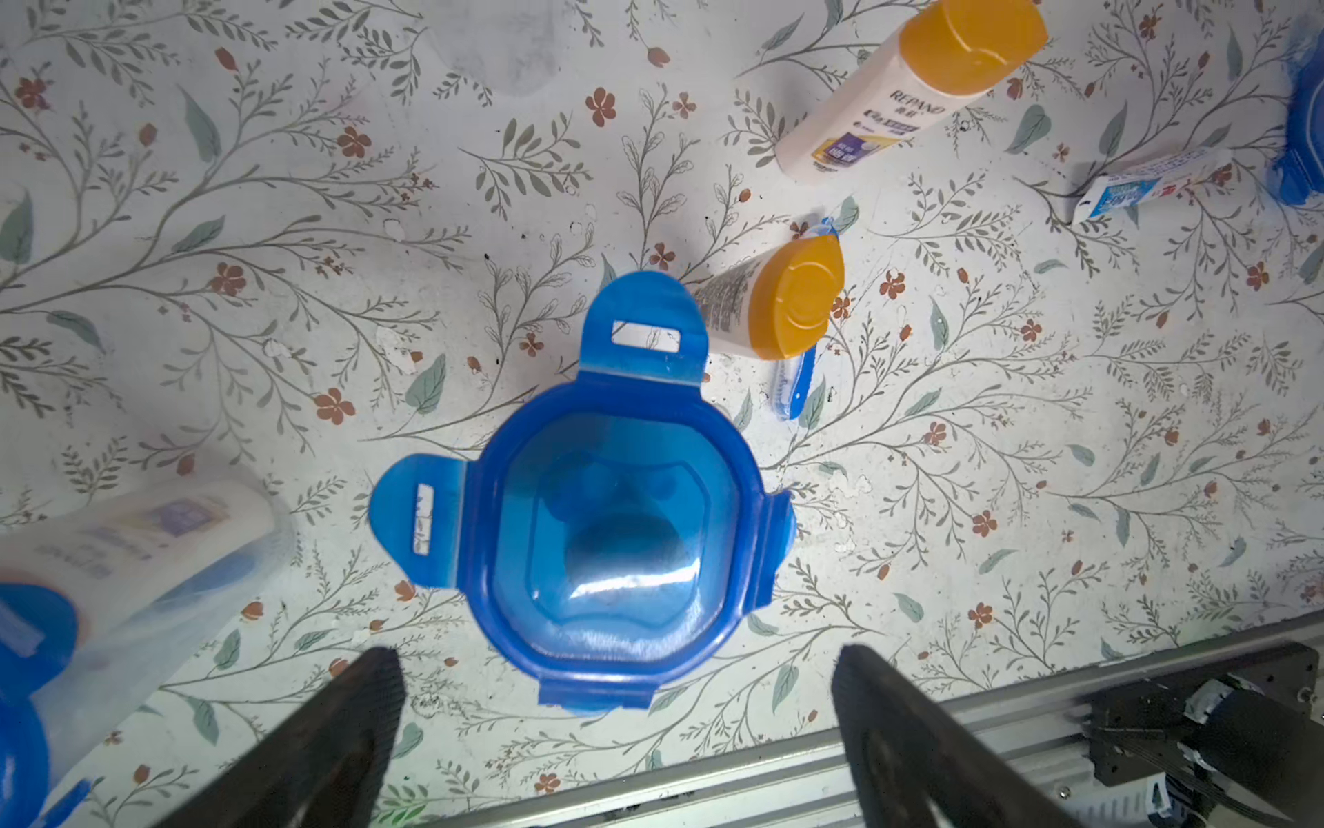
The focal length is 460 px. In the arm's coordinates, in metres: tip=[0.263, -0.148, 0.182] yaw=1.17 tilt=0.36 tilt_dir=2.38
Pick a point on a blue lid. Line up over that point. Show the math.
Blue lid: at (609, 530)
Where the gripper would land: (617, 603)
Error right in the picture ≈ -0.001 m
Error up in the picture ≈ 0.019 m
Picture right, in the arm's axes = (cos(yaw), sin(yaw)) = (cos(1.17), sin(1.17)) = (0.390, 0.921)
Picture up, in the arm's axes = (-sin(yaw), cos(yaw)) = (-0.921, 0.390)
Move = error right × picture right + error up × picture up = -0.001 × (0.390, 0.921) + 0.019 × (-0.921, 0.390) = (-0.018, 0.006) m
New position = tip + move = (0.263, -0.148) + (-0.018, 0.006) = (0.245, -0.142) m
Length of the move = √((-0.018)² + 0.006²) = 0.019 m
Lined up before the move (within 0.02 m)? 0.019 < 0.02, so yes
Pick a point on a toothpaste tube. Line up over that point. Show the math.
Toothpaste tube: at (1145, 188)
Where the gripper would land: (617, 603)
Error right in the picture ≈ 0.349 m
Error up in the picture ≈ 0.151 m
Picture right, in the arm's axes = (cos(yaw), sin(yaw)) = (cos(1.17), sin(1.17)) = (0.390, 0.921)
Picture up, in the arm's axes = (-sin(yaw), cos(yaw)) = (-0.921, 0.390)
Move = error right × picture right + error up × picture up = 0.349 × (0.390, 0.921) + 0.151 × (-0.921, 0.390) = (-0.003, 0.380) m
New position = tip + move = (0.263, -0.148) + (-0.003, 0.380) = (0.260, 0.232) m
Length of the move = √((-0.003)² + 0.380²) = 0.380 m
Lined up before the move (within 0.02 m)? 0.380 ≥ 0.02, so no
